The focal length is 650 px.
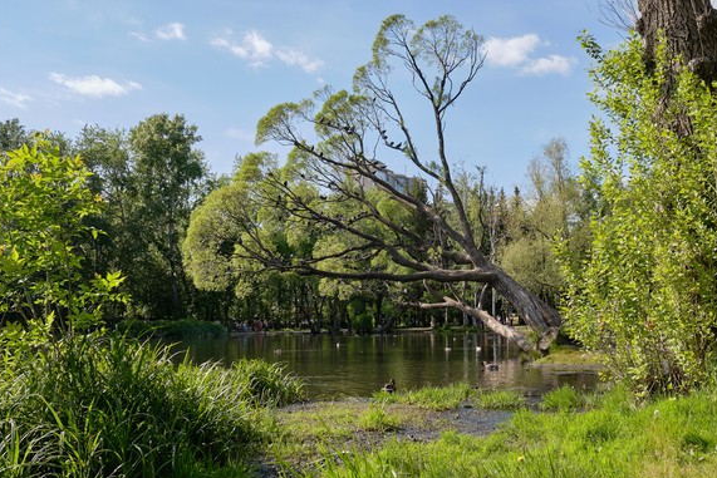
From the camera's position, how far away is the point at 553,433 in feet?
22.1

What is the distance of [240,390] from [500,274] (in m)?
15.3

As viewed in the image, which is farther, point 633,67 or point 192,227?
point 192,227

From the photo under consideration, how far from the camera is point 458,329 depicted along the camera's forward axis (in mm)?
54849

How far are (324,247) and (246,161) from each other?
10.8m

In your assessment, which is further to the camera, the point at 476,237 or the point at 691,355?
the point at 476,237

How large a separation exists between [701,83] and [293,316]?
212 ft

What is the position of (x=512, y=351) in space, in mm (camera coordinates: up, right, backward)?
(-4759, 6450, -28186)

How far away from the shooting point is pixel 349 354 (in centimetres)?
2736

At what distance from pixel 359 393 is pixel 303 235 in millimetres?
14906

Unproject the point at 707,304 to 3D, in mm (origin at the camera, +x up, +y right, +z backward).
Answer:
(-666, 3547, -7006)

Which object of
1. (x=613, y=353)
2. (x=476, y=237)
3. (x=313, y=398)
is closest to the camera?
(x=613, y=353)

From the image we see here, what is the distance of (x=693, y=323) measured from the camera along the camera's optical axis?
23.2 feet

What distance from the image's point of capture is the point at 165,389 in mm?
5504

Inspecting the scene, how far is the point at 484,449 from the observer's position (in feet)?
20.5

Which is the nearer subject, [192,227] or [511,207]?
[192,227]

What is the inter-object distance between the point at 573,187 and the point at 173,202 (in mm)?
30960

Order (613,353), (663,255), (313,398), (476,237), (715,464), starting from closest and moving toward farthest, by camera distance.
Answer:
(715,464), (663,255), (613,353), (313,398), (476,237)

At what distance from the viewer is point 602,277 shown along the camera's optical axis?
27.0 ft

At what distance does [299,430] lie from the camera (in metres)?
7.52

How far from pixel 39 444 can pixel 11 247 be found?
1737mm

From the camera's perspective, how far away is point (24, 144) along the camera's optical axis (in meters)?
5.11

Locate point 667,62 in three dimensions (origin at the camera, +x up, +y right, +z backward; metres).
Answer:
(2.09, 3.62, -8.02)
